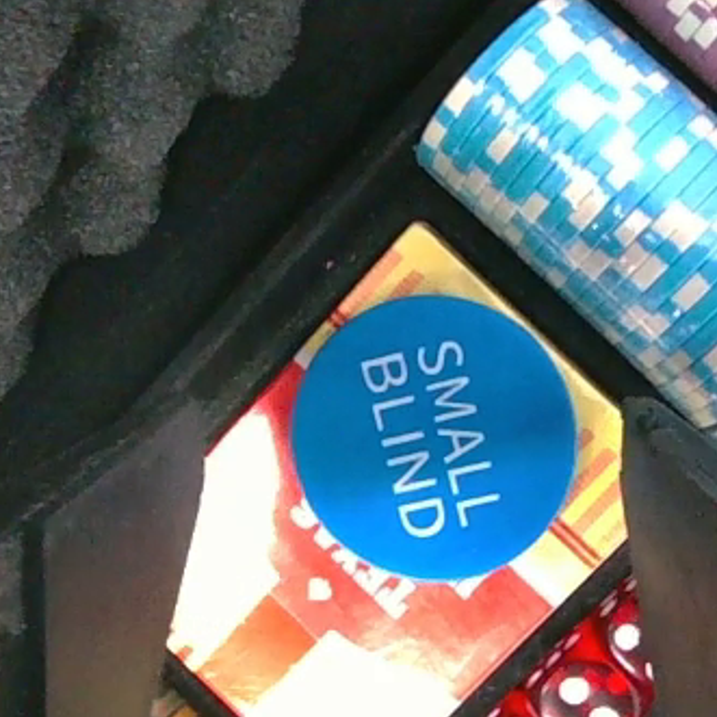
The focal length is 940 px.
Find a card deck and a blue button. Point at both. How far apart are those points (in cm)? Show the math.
Card deck: pixel (364, 702), depth: about 17.1 cm
Blue button: pixel (432, 434), depth: about 16.4 cm
Gap across the image: about 5.2 cm
Depth gap = 17.1 - 16.4 = 0.7 cm
Distance = sqrt(gap across the image^2 + depth gap^2) = sqrt(5.2^2 + 0.7^2) = 5.2 cm
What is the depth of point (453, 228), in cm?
16.8
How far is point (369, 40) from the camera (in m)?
0.152
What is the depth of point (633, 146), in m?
0.144
